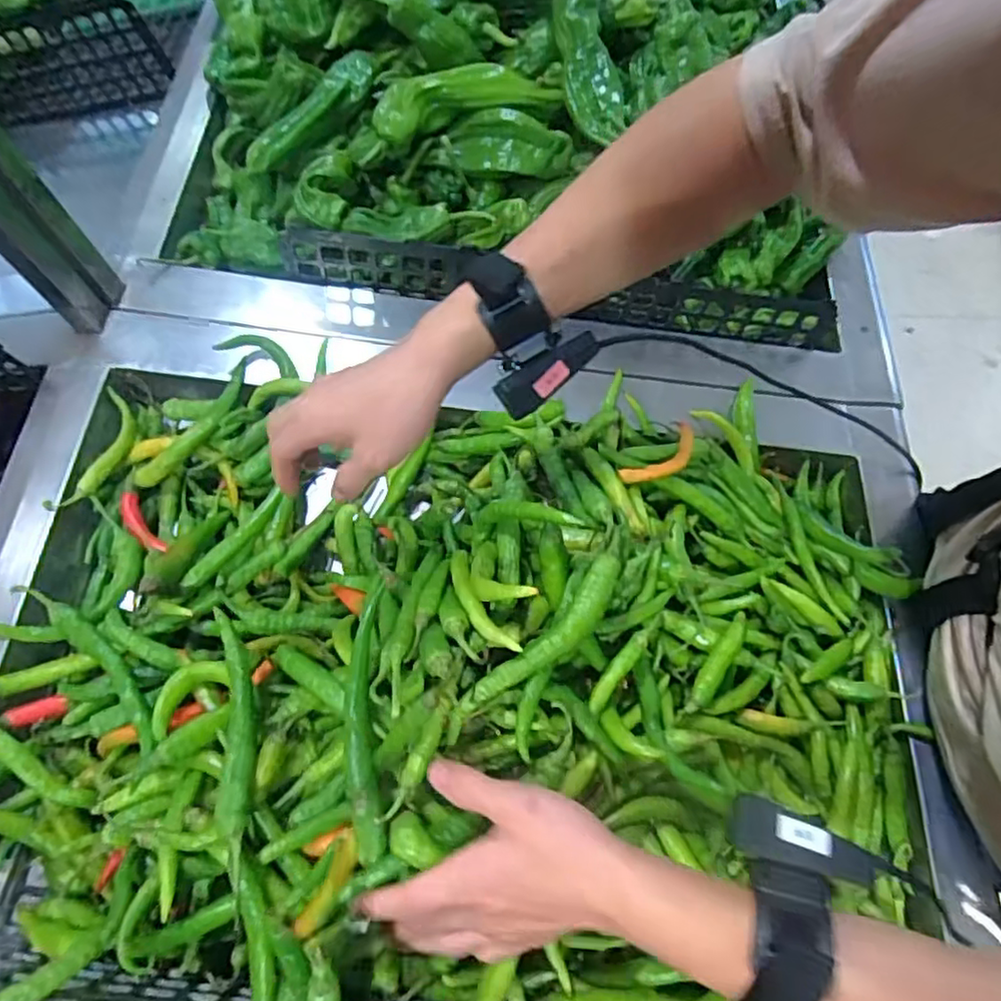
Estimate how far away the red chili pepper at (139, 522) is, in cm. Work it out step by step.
Opposite edges: (125, 491), (161, 552)
Actual span ≈ 6.0 cm
Span in pixels = sqrt((161 - 125)^2 + (552 - 491)^2) = 71 px
Focal length ≈ 660 px
Distance from the camera = focal length * actual span / span in pixels = 660 * 6.0 / 71 = 55.8 cm
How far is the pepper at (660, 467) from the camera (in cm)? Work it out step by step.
Opposite edges: (623, 483), (693, 432)
Actual span ≈ 7.4 cm
Span in pixels = sqrt((693 - 623)^2 + (483 - 432)^2) = 87 px
Distance from the camera = focal length * actual span / span in pixels = 660 * 7.4 / 87 = 56.1 cm
